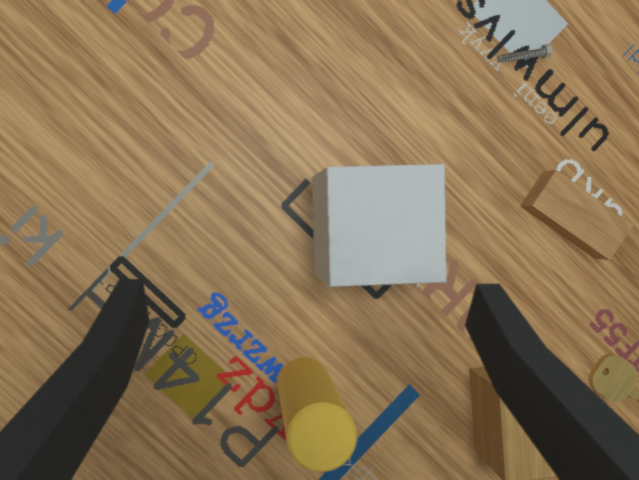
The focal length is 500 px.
<question>Report the depth value at the key @ <619, 382>. [millimetres]</question>
<answer>approx. 279 mm</answer>
<question>Depth of the spot at pixel <160, 460> from the viewer (millimetres)?</question>
<answer>approx. 249 mm</answer>
<question>Distance of the cube @ <379, 225> relative to the bolt @ <520, 55> (millimetres)?</question>
<answer>approx. 128 mm</answer>
<question>Is the cube @ <379, 225> nearer the camera than the spot at pixel <504, 236>, or is it the reverse?</question>
<answer>the cube @ <379, 225></answer>
